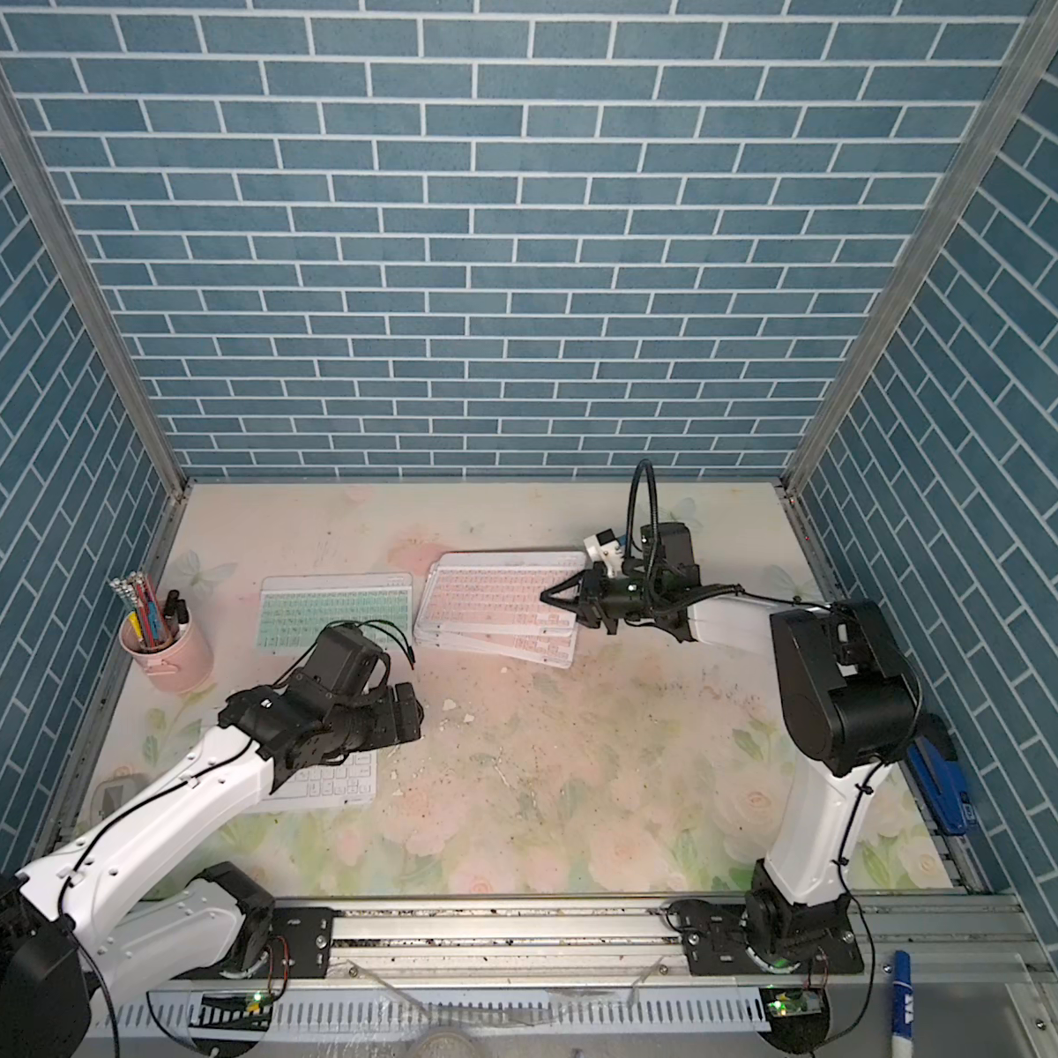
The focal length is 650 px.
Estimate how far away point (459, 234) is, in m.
0.906
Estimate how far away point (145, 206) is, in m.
0.879
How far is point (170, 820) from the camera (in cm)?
47.7
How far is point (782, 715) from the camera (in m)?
0.582
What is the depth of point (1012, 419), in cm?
78.7
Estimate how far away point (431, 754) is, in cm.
90.2
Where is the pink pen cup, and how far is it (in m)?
(185, 665), 0.907 m
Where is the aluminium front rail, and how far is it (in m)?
(622, 944), 0.766 m
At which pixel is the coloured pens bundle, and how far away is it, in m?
(155, 622), 0.886 m
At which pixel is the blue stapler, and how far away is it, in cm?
(938, 778), 88.7 cm
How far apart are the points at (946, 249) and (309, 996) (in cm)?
124.4
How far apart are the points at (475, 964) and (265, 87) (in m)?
1.056
